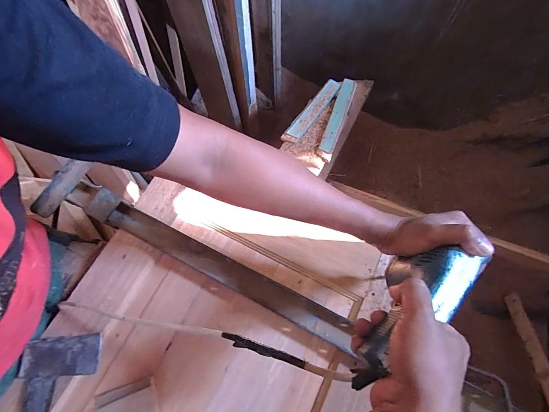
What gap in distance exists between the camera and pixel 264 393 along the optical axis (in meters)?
0.479

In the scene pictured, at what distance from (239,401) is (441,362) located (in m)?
0.408

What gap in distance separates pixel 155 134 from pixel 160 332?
1.388ft

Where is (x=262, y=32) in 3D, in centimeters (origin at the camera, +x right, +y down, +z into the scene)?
(-4.6, -65.3, 103.2)

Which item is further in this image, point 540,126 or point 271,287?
point 540,126

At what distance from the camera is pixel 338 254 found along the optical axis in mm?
545

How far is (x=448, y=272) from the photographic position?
261 millimetres

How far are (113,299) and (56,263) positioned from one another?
0.442 ft

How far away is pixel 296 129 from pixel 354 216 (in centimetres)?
53.2

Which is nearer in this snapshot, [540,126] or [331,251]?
[331,251]

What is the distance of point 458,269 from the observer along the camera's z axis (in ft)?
0.874

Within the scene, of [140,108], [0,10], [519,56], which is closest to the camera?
[0,10]

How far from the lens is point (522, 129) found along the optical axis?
1.289 meters

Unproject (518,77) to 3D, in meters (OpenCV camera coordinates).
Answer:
(1.060, -0.560, 1.196)

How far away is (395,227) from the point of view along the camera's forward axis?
0.336 meters

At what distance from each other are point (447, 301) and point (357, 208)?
13.3 cm

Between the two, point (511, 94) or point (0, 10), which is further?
point (511, 94)

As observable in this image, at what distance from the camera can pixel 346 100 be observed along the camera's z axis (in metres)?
0.833

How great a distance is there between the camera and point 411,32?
117.0 cm

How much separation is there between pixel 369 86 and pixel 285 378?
0.982 metres

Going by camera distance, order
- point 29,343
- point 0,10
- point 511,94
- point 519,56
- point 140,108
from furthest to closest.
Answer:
point 511,94 → point 519,56 → point 29,343 → point 140,108 → point 0,10

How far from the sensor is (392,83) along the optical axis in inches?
56.73

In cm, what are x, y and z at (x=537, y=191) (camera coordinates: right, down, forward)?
(125.3, -7.1, 131.2)
